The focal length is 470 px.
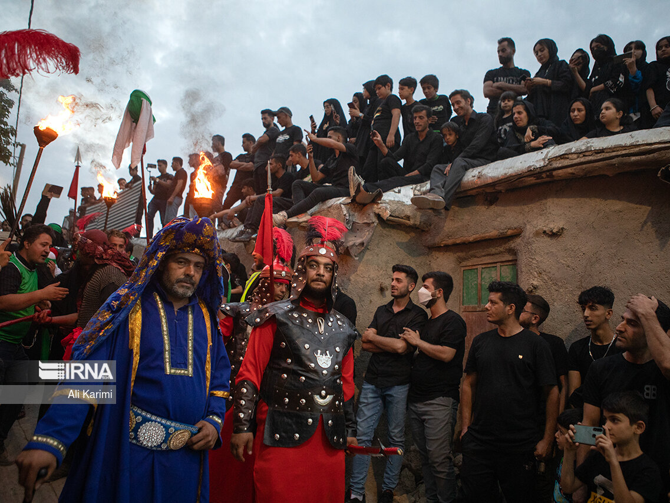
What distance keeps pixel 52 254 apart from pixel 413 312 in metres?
5.69

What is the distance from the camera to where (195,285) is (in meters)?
2.80

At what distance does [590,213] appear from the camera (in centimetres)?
494

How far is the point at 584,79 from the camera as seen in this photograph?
6.74m

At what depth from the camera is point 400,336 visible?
4.70 m

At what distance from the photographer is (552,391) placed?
12.1ft

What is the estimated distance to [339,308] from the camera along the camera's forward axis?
4.95 metres

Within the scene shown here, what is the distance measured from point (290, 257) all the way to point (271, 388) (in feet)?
8.61

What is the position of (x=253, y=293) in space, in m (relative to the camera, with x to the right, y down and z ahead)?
(-0.83, 0.43, 4.82)

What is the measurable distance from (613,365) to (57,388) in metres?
3.30

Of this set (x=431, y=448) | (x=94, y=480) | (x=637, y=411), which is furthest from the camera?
(x=431, y=448)

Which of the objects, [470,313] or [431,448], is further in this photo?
[470,313]

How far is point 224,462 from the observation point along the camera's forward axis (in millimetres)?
3739

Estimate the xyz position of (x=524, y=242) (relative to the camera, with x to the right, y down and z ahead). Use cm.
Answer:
(222, -11, 544)

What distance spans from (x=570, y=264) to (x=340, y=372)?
300 cm

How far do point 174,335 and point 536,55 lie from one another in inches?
273

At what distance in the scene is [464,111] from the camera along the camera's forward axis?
717 cm

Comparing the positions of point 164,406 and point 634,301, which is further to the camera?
point 634,301

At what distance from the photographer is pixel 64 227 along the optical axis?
13.0m

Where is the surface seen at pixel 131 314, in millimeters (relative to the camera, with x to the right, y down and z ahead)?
(-1123, 347, 2601)

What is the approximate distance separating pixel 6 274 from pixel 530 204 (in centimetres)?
550

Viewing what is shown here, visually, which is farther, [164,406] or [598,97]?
[598,97]

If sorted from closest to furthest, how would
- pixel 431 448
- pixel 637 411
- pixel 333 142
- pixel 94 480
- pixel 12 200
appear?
pixel 94 480 < pixel 637 411 < pixel 431 448 < pixel 12 200 < pixel 333 142
